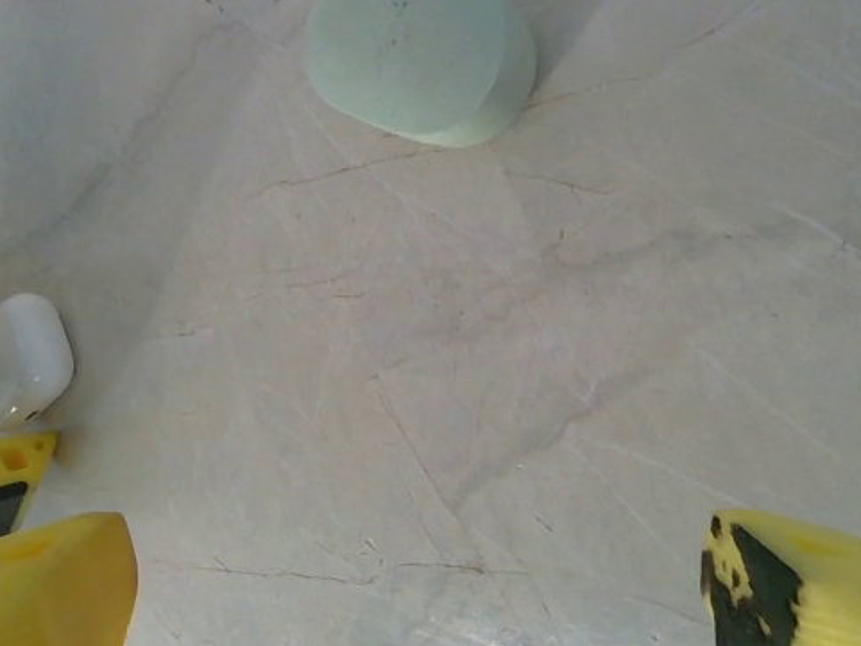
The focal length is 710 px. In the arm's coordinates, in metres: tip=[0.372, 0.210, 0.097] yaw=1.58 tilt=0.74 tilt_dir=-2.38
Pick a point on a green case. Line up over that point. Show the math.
Green case: at (417, 47)
Where the gripper would land: (605, 447)
Error right in the picture ≈ -0.031 m
Error up in the picture ≈ 0.092 m
Picture right, in the arm's axes = (cos(yaw), sin(yaw)) = (cos(1.58), sin(1.58)) = (-0.009, 1.000)
Picture up, in the arm's axes = (-sin(yaw), cos(yaw)) = (-1.000, -0.009)
Move = error right · picture right + error up · picture up = -0.031 · (-0.009, 1.000) + 0.092 · (-1.000, -0.009) = (-0.092, -0.032) m
Target = tip + move = (0.372, 0.210) + (-0.092, -0.032) = (0.280, 0.178) m
Length of the move = √((-0.092)² + (-0.032)²) = 0.097 m
Lined up before moving (within 0.02 m)? 0.097 ≥ 0.02, so no
